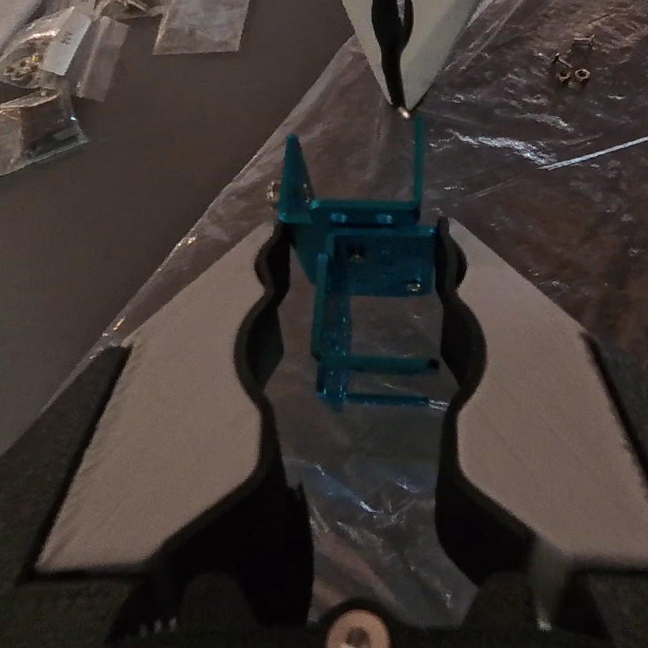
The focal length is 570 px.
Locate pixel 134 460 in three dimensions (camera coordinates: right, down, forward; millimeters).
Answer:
(-24, 17, 77)

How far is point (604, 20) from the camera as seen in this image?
22.1 centimetres

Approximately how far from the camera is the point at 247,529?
0.241 ft

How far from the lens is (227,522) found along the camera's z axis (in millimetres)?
70

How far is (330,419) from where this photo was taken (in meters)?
0.179

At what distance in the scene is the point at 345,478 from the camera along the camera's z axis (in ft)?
0.564

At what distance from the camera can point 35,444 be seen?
0.080 meters

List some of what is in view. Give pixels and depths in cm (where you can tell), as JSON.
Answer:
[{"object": "clear plastic bag", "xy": [642, 128]}, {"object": "blue metal bracket", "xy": [367, 282], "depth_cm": 15.1}]

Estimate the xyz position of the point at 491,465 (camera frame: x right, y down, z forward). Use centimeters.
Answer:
(2.2, 1.8, 7.3)

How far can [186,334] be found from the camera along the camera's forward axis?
0.319 ft

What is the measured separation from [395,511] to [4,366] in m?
0.139

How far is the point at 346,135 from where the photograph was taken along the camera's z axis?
0.715 feet
